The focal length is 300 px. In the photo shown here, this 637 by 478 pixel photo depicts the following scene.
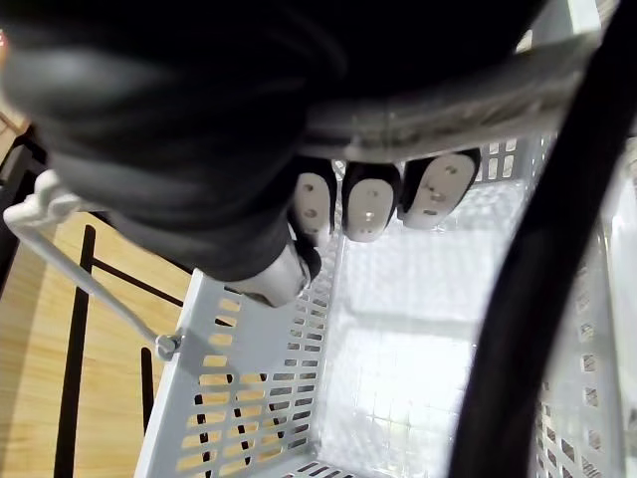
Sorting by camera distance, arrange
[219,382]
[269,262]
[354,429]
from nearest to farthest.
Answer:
1. [269,262]
2. [219,382]
3. [354,429]

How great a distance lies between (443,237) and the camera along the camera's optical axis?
0.323 metres

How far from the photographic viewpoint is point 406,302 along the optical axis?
32.3 cm

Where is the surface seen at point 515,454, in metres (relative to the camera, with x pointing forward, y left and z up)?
(0.063, -0.043, -0.043)

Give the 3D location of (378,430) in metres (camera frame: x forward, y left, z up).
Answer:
(0.294, -0.067, -0.176)

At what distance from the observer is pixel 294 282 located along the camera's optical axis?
10.7 centimetres

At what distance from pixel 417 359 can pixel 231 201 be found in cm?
29.9

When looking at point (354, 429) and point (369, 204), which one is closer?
point (369, 204)

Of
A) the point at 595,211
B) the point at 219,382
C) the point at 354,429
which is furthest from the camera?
the point at 354,429

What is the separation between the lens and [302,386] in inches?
12.14

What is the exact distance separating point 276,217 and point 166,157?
3.1 centimetres

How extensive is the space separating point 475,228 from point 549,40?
200 mm

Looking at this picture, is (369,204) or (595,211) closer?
(595,211)

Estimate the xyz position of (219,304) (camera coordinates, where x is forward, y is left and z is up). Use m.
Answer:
(0.243, 0.074, -0.043)

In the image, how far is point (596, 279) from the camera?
0.110 metres

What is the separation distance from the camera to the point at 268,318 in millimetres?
262

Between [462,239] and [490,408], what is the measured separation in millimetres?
280

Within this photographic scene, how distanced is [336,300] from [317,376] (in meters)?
0.086

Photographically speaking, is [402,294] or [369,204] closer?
[369,204]

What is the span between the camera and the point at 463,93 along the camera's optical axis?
5.6 cm

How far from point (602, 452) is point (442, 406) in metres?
0.184

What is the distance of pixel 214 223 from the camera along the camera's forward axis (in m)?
0.065

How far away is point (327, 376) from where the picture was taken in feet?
1.103
